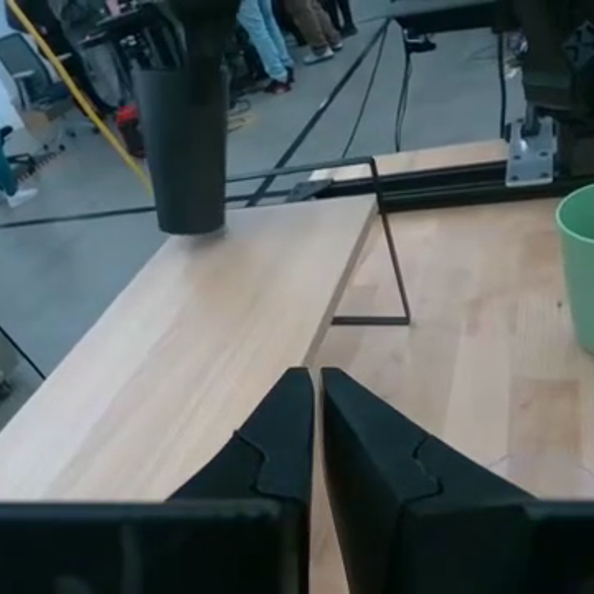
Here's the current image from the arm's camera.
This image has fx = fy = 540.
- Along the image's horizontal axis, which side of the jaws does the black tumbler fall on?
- left
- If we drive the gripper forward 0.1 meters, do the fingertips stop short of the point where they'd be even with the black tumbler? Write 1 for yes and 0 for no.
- 1
